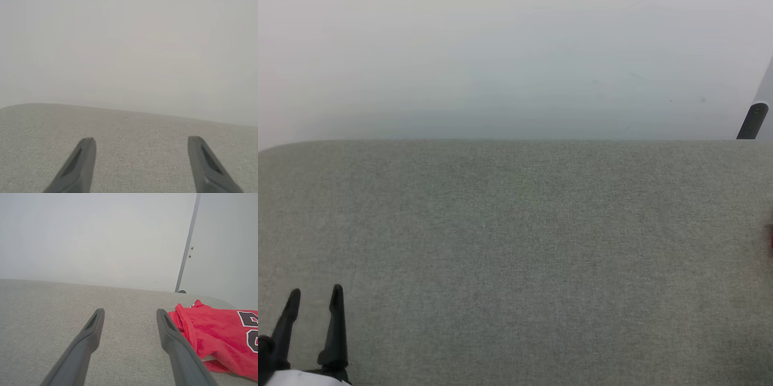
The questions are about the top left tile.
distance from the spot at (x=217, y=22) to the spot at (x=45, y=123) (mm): 454
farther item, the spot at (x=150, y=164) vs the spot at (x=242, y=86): spot at (x=242, y=86)
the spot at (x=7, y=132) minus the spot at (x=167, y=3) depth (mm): -164
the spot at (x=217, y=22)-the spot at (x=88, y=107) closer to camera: spot at (x=88, y=107)
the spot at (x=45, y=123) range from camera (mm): 419
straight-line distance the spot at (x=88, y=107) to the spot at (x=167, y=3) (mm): 308
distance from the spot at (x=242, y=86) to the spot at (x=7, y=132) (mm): 573
